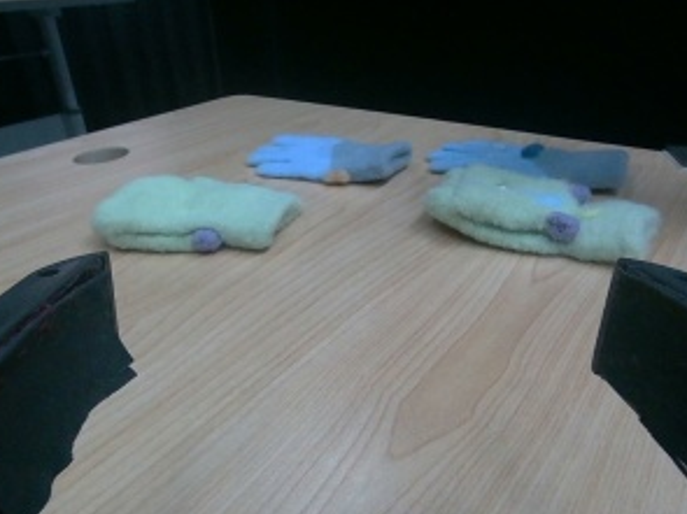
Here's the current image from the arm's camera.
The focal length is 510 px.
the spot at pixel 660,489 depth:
15 centimeters
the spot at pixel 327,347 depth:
21 centimeters
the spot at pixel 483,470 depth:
16 centimeters
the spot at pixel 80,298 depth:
8 centimeters
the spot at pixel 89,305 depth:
8 centimeters
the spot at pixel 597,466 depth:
16 centimeters
